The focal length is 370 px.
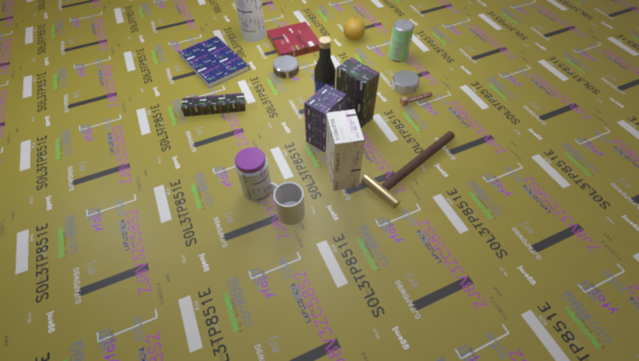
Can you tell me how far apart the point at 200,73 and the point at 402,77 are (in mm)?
652

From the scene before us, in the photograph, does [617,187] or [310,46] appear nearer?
[617,187]

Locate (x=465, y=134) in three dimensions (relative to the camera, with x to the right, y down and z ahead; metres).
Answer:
(0.418, -0.131, 1.072)

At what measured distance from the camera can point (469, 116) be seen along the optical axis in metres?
1.115

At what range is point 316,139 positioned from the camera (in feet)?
3.338

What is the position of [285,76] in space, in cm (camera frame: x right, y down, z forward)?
(-10.9, -33.9, 121.5)

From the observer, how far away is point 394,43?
1.225 m

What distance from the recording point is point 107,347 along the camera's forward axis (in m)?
0.740

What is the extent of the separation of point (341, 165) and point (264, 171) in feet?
0.596

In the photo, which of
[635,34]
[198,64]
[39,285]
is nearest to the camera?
[39,285]

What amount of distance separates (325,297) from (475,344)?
1.011ft

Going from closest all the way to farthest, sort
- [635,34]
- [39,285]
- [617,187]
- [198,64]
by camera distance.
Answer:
1. [39,285]
2. [617,187]
3. [198,64]
4. [635,34]

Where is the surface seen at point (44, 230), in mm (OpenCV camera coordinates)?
(-659, 120, 899)

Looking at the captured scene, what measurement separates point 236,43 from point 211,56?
12.4cm

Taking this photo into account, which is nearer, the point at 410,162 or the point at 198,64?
the point at 410,162

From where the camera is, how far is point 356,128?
0.842m

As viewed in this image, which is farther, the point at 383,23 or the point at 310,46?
the point at 383,23

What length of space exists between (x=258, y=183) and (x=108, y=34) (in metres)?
0.988

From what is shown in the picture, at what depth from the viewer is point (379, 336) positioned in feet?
2.456

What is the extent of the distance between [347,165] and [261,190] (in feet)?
0.711

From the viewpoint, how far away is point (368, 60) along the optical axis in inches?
50.46

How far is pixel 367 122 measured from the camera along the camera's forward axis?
1100 millimetres

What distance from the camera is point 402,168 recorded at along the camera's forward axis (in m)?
0.976
